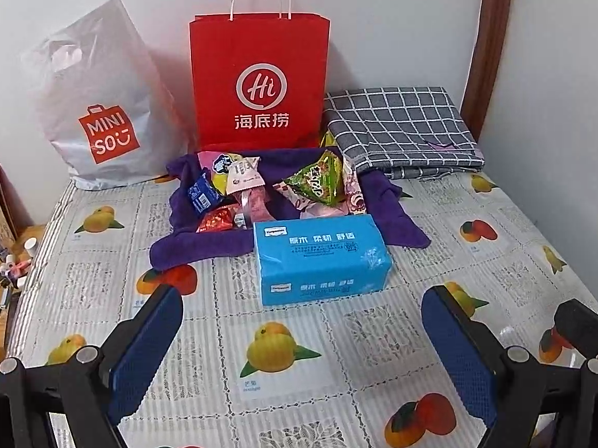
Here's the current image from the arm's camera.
The depth at the purple towel is 38.7cm.
The width across the blue tissue pack @ column 317, row 258 works out to 9.8cm.
Comparing how far the red bag @ column 260, row 67 and the blue tissue pack @ column 317, row 258 are from the camera, the nearer is the blue tissue pack.
The span of the blue tissue pack @ column 317, row 258 along its longest direction is 15.0cm.
The blue tissue pack @ column 317, row 258 and the purple towel @ column 185, row 246 sit about 17.2cm from each other.
